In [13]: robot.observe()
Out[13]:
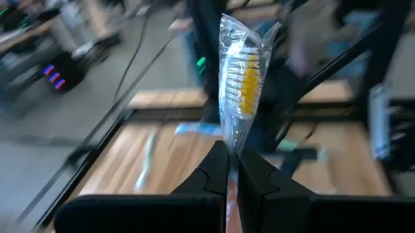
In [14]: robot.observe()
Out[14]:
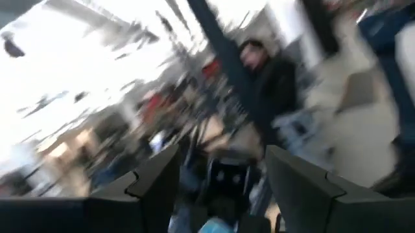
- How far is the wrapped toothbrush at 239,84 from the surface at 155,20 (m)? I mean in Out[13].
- 5.37 m
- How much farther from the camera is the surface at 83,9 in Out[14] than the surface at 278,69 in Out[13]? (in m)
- 3.21 m
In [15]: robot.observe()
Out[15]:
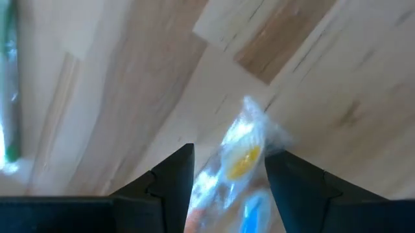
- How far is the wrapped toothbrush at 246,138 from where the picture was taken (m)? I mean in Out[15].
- 0.12 m
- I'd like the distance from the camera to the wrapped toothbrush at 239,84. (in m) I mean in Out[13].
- 0.09 m
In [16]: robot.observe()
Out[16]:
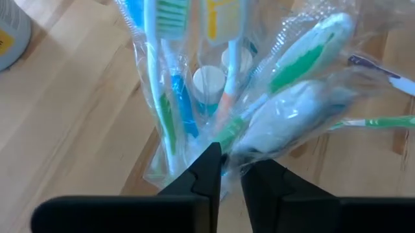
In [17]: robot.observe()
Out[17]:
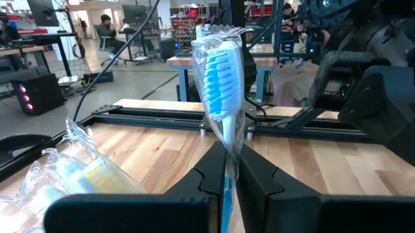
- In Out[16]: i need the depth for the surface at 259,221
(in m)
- 0.07 m
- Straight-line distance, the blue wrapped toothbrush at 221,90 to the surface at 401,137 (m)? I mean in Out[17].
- 0.14 m
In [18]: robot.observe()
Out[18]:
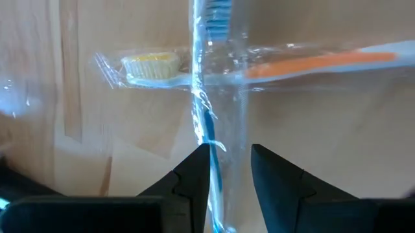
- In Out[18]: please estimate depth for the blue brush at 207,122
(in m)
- 0.13 m
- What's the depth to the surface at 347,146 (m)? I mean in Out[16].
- 0.23 m
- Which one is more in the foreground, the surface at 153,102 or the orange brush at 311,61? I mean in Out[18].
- The orange brush at 311,61
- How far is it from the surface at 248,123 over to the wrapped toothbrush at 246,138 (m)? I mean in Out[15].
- 0.01 m
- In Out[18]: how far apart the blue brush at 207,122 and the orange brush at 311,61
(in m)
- 0.07 m
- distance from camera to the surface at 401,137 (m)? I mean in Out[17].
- 0.14 m
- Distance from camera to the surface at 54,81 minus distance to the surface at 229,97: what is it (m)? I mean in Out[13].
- 2.83 m
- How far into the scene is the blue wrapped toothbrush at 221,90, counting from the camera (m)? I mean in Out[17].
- 0.09 m
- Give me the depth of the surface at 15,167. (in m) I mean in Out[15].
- 0.17 m
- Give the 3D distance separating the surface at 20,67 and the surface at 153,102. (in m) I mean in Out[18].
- 0.11 m
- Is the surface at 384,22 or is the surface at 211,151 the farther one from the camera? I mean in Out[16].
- The surface at 384,22
